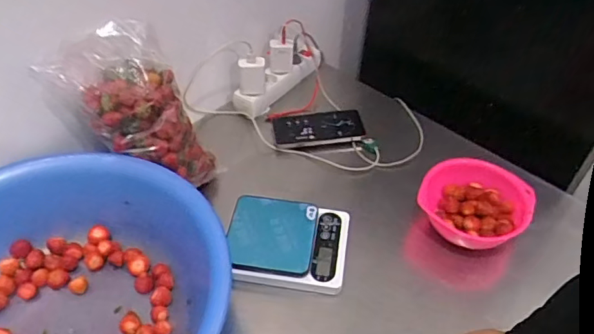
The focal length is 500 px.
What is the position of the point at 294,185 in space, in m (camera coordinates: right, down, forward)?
(-0.005, 0.032, 0.868)

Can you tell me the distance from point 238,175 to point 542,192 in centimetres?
51.9

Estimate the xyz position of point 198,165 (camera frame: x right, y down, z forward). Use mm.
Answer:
(-151, -2, 773)

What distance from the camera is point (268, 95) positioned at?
963 mm

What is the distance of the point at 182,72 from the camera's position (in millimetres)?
895

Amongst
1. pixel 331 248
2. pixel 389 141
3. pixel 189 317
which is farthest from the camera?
pixel 389 141

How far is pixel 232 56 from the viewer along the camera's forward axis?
89.3cm

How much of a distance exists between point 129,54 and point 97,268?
0.299 meters

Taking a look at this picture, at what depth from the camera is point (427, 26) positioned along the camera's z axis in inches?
42.35

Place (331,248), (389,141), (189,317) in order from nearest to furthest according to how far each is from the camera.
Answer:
1. (189,317)
2. (331,248)
3. (389,141)

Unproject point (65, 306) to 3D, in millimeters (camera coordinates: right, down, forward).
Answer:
(-303, 182, 657)

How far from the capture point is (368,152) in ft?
2.952

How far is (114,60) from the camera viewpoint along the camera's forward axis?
0.677 m

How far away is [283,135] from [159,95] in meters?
0.262

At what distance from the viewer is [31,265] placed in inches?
27.14

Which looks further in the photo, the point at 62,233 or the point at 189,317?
the point at 62,233

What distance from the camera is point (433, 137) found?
926 millimetres

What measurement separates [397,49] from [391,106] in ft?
0.657

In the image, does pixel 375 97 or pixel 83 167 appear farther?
pixel 375 97

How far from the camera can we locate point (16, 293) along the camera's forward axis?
668 mm

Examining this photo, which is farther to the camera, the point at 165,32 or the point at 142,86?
the point at 165,32

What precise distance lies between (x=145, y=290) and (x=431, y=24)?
31.05 inches

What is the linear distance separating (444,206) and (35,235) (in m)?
0.602
